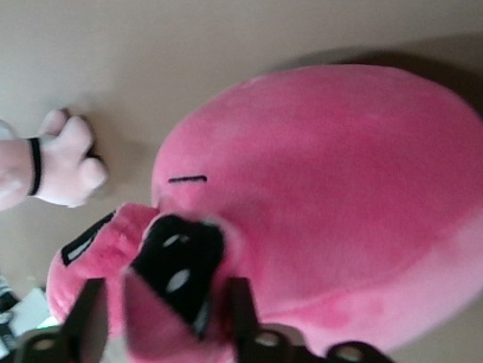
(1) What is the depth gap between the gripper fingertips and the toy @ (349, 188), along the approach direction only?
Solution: 1.4 cm
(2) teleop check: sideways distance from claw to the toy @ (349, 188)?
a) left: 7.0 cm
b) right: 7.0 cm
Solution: b)
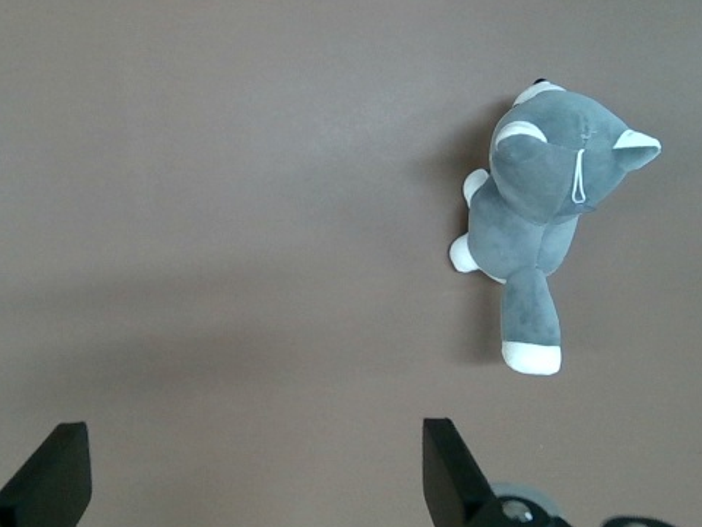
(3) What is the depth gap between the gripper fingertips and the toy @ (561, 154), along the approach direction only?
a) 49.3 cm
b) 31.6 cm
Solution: b)
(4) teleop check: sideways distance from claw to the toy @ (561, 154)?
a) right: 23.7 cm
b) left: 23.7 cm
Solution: a)
